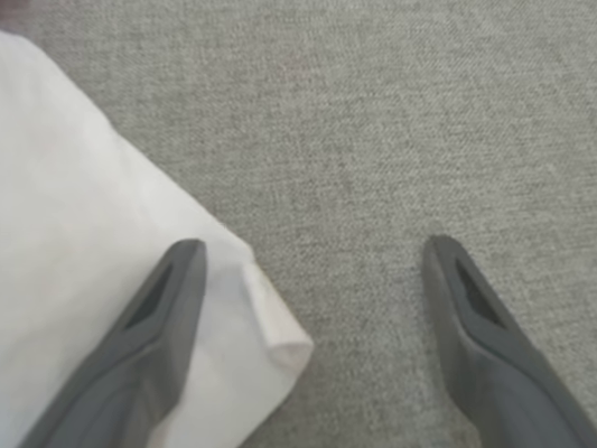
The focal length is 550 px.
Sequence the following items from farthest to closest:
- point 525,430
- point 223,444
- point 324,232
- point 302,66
1. point 302,66
2. point 324,232
3. point 223,444
4. point 525,430

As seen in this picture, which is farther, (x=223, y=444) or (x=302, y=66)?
(x=302, y=66)

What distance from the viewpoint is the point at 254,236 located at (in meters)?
0.111

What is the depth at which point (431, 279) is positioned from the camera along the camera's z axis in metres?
0.101

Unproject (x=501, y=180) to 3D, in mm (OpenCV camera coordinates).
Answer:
(45, -10, 120)

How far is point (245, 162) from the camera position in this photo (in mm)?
119

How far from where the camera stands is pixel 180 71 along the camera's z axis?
132 millimetres

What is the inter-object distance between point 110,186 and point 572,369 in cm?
9.7

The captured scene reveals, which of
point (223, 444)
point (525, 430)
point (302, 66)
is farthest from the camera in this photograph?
point (302, 66)

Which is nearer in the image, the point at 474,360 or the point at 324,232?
the point at 474,360

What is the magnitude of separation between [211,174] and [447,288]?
0.180 ft

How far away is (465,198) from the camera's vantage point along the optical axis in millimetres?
117

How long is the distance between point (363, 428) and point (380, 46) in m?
0.094

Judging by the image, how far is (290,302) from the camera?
4.10 inches

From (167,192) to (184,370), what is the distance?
3.9 centimetres

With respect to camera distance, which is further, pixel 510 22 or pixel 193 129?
pixel 510 22

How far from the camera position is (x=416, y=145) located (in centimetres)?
12.4

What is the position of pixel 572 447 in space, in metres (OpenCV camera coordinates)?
(0.034, 0.027, 0.064)

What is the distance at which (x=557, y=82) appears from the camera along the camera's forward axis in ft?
0.449

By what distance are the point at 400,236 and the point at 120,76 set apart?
0.075 meters

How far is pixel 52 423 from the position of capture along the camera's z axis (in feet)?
0.231

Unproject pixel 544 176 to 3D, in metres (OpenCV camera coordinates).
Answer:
(0.056, -0.011, 0.121)

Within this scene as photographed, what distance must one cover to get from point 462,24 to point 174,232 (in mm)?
95
